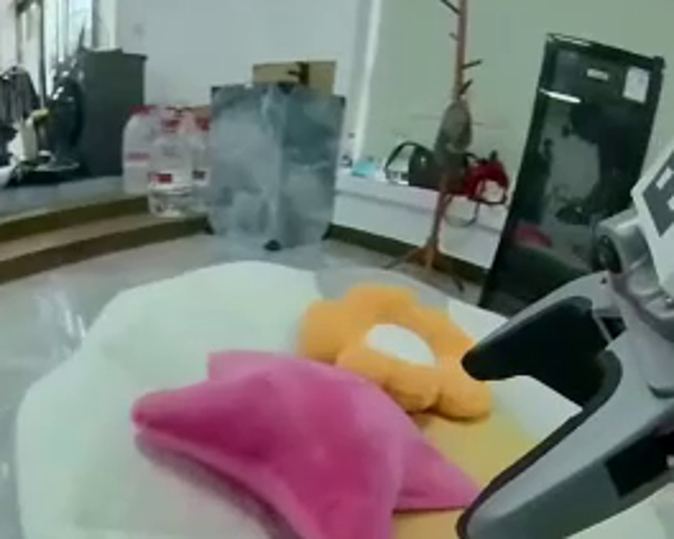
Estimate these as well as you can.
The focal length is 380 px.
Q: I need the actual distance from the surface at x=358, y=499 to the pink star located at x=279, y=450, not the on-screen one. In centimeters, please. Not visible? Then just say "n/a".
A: 8.1 centimeters
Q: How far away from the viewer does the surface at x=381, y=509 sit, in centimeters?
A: 27.4 centimeters
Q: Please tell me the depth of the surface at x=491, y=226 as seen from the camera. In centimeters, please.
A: 199.6 centimeters
